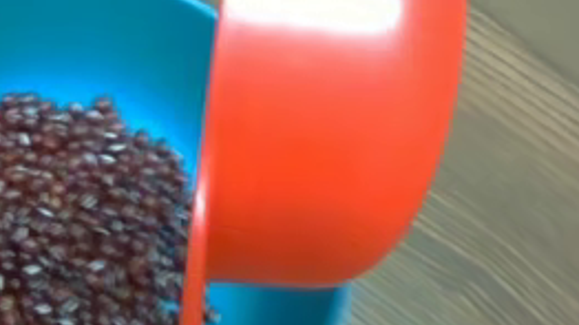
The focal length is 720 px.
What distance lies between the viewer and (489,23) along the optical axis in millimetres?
455

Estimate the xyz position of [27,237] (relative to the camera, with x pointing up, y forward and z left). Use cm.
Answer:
(-2.6, 23.8, 9.0)

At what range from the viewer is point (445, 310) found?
14.28 inches

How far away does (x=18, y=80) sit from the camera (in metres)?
0.259

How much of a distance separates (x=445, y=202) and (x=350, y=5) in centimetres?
30.2

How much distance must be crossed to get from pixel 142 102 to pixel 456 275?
0.188 meters

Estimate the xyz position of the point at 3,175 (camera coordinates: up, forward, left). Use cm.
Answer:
(-0.5, 24.3, 10.1)

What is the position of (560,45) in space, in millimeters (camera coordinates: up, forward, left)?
(72, 468, -165)

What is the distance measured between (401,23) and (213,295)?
0.191 meters

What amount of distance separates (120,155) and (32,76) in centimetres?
4.4

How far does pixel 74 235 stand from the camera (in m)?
0.246

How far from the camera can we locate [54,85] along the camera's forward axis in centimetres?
26.7

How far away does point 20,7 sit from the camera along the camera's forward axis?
9.25 inches

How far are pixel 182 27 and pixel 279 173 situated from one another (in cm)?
16.4

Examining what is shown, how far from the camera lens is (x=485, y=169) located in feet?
1.341

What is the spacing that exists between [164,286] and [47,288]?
0.142ft

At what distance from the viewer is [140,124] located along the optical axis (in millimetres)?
283

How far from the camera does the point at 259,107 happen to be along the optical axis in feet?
0.317
